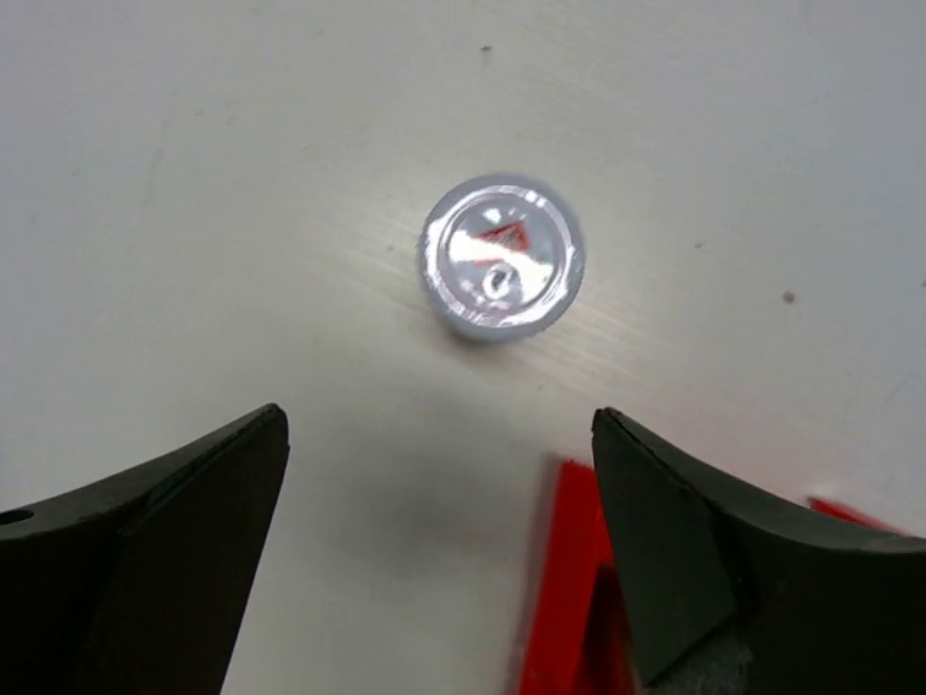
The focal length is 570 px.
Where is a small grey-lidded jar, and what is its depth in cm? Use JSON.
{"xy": [502, 261], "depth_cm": 20.4}
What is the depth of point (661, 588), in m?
0.10
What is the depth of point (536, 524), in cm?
30.0
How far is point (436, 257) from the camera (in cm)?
20.5
